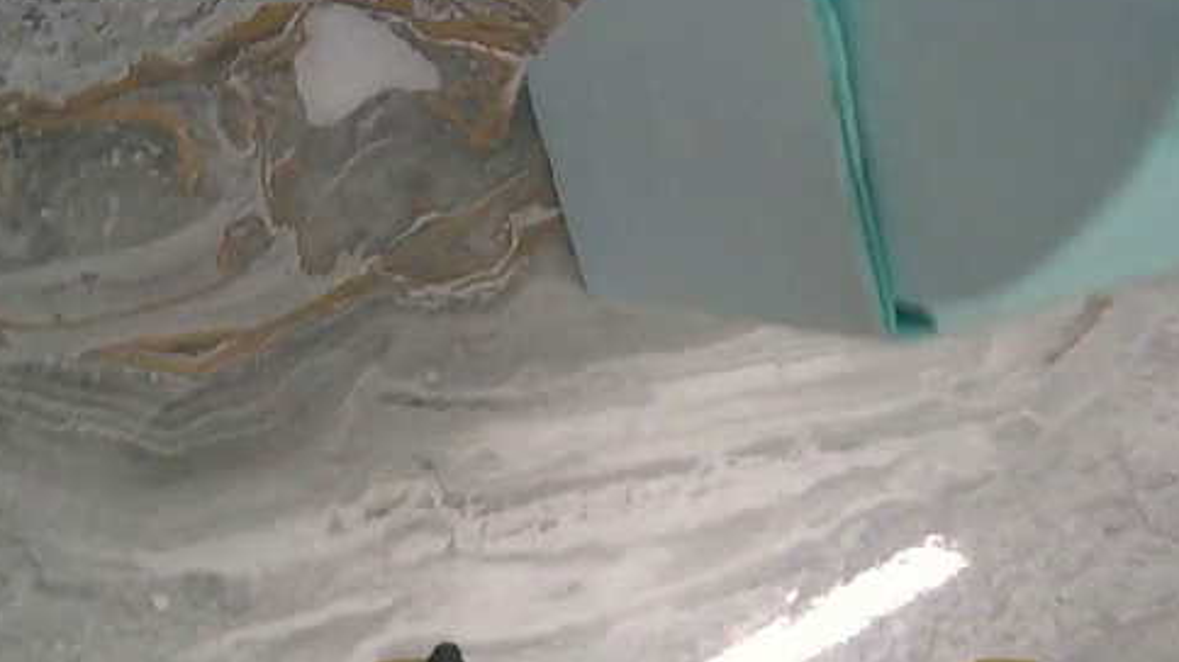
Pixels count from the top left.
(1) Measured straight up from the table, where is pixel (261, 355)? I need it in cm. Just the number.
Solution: 0.0
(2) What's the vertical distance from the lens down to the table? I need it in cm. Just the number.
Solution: 16.4
